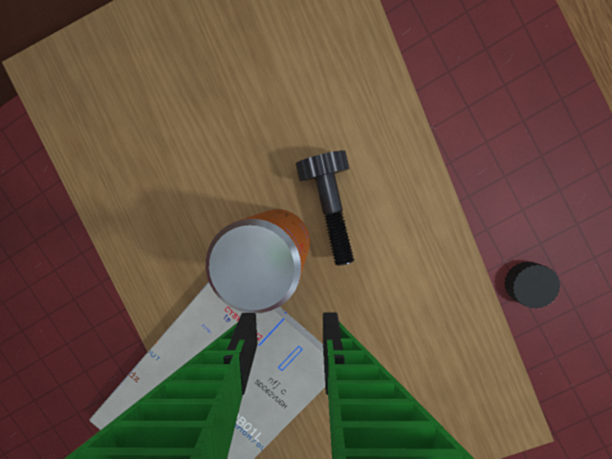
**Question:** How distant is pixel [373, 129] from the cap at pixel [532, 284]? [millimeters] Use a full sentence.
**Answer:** Taking depth into account, the cap at pixel [532, 284] and pixel [373, 129] are 214 mm apart.

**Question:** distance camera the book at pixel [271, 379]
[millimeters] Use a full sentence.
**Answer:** The book at pixel [271, 379] appears at a camera distance of 335 mm.

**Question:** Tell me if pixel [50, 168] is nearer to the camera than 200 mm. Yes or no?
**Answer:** no

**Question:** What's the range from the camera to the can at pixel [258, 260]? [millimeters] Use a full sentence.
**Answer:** The can at pixel [258, 260] lies at roughly 214 mm from the camera.

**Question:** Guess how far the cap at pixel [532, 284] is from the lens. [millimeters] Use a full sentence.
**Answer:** The distance from the camera to the cap at pixel [532, 284] is 309 mm.

